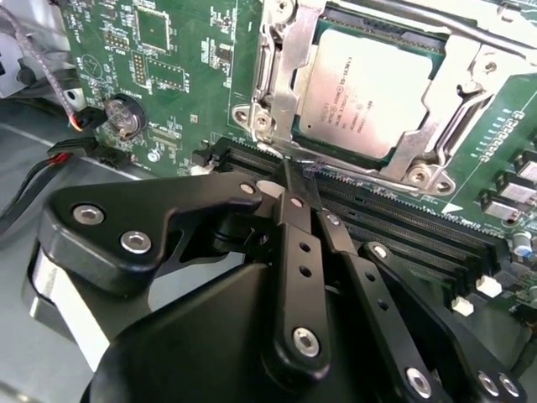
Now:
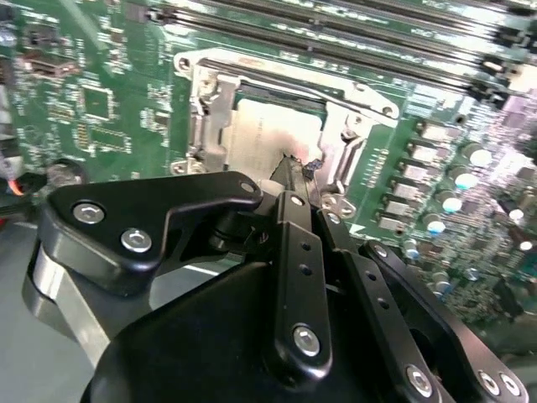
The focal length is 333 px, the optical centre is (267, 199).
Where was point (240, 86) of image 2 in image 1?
[325, 12]
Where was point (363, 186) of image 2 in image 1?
[474, 159]
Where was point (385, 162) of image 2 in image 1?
[514, 129]
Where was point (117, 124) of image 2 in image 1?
[174, 57]
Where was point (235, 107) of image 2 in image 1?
[316, 41]
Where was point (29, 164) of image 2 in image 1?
[89, 97]
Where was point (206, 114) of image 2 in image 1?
[278, 49]
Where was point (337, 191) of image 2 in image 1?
[436, 162]
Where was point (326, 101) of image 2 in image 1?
[450, 35]
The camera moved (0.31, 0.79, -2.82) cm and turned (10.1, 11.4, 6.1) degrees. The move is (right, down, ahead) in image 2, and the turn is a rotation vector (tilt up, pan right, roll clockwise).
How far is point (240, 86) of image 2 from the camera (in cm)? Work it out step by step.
Match in image 1: (325, 12)
Lens distortion: small
With the camera's turn undone = (325, 12) rotated by (-10.1, -11.4, -6.1) degrees = (241, 83)
Parallax in y = 83 - 86 = -3 px, too small to triangulate
Depth by eye ≈ 14.8 cm
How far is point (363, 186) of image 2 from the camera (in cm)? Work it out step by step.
Match in image 1: (474, 159)
Lens distortion: small
With the camera's turn undone = (474, 159) rotated by (-10.1, -11.4, -6.1) degrees = (388, 203)
Parallax in x = 388 - 363 = 25 px
Pixels from centre = 388 - 267 = 121 px
Depth = (focal length * move right - pixels from centre * move ahead) / parallax = (333 * 0.31 - 121 * (-2.82)) / 25 = (103.23 - (-341.22)) / 25 = 444.45 / 25 = 17.8 cm
